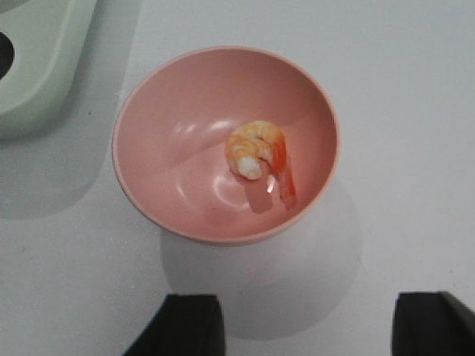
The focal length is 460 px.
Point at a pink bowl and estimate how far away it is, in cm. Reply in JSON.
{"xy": [176, 120], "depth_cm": 31.2}
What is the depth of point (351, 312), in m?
0.30
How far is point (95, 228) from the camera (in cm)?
31.5
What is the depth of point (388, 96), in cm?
36.5
